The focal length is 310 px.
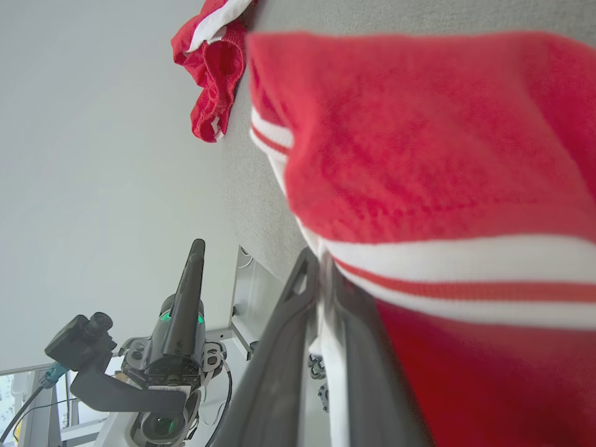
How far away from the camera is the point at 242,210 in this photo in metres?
0.467

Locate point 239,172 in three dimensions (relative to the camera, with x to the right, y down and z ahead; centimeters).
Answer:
(-8.7, -7.7, 47.1)

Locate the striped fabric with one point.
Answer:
(437, 154)

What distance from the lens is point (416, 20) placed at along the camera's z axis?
0.585ft

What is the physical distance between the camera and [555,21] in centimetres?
11.4

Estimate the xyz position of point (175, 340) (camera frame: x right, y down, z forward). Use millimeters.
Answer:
(-92, 89, 243)

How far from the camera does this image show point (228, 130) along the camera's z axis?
51.2 centimetres

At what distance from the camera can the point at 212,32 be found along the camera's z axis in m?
0.386

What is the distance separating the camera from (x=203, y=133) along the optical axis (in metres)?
0.502

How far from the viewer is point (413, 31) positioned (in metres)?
0.181

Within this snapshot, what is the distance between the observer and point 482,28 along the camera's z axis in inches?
5.61
